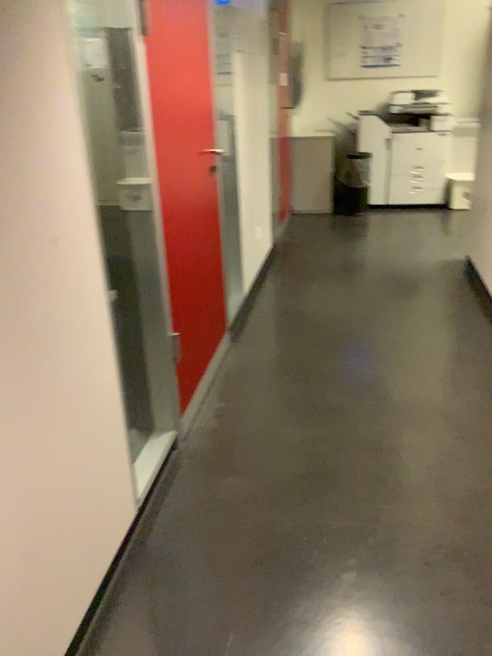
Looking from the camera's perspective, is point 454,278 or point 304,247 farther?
point 304,247

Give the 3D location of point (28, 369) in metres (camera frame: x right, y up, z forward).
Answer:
(-0.47, -0.09, 1.27)

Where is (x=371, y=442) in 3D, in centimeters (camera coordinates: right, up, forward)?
(50, -46, 237)

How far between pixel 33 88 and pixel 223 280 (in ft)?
6.94

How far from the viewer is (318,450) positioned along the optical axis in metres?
2.34

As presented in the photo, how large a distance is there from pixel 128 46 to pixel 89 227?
0.64 meters

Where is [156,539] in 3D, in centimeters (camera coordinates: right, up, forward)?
(-29, -69, 192)

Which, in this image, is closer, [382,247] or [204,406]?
[204,406]

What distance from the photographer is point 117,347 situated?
224 centimetres

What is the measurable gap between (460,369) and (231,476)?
4.40 feet

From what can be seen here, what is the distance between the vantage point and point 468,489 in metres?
2.07

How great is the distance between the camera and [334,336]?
3.32 m

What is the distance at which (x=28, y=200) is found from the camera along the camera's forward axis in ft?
4.09

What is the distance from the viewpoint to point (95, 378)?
5.40ft

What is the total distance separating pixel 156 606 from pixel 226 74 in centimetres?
304

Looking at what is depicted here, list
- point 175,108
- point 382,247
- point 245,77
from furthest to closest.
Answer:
point 382,247 → point 245,77 → point 175,108

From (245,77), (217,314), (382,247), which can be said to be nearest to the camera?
(217,314)

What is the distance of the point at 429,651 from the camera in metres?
1.51

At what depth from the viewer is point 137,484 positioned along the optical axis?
2.10 meters

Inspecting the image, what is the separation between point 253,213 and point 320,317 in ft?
3.80

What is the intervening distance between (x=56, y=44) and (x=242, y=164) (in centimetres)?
267

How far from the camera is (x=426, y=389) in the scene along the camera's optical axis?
8.97 feet

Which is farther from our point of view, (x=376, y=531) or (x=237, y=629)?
(x=376, y=531)
